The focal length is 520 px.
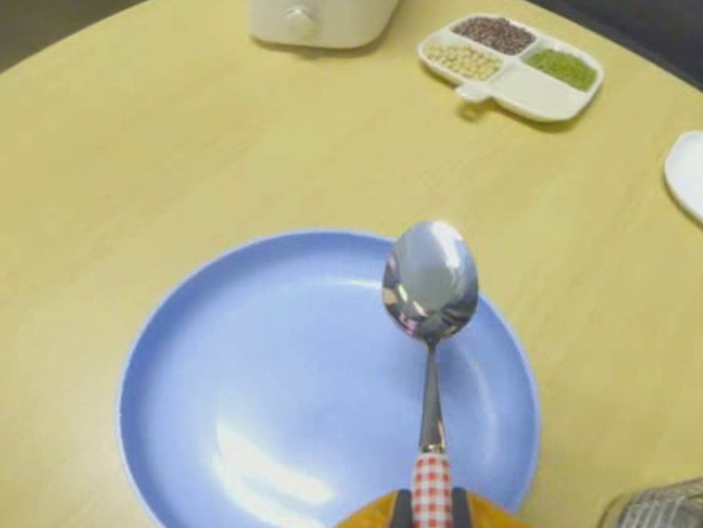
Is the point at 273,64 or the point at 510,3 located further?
the point at 510,3

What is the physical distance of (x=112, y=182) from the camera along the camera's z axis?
359 mm

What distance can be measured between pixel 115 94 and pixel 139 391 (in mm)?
322

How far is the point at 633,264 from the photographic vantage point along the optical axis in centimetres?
33.1

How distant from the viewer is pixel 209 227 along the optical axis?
1.104ft

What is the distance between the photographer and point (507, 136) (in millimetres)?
401

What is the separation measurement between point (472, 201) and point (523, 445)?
0.20 meters

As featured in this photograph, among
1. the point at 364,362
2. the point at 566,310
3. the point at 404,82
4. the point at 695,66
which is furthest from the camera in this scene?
the point at 695,66

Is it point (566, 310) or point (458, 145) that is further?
point (458, 145)

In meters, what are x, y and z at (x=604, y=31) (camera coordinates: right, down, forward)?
(0.321, -0.367, 0.575)

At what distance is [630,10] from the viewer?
20.74 inches

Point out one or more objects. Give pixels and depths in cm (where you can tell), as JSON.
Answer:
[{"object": "blue plate", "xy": [252, 399], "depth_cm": 26.3}, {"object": "spoon", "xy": [432, 337]}]

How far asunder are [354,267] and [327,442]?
11.4 centimetres

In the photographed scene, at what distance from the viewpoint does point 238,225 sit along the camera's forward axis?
1.107 feet

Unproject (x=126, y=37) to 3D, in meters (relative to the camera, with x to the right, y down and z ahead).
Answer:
(-0.254, -0.281, 0.482)

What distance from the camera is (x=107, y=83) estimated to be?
431 mm

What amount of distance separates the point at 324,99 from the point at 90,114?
0.691ft

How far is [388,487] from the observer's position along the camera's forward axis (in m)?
0.24
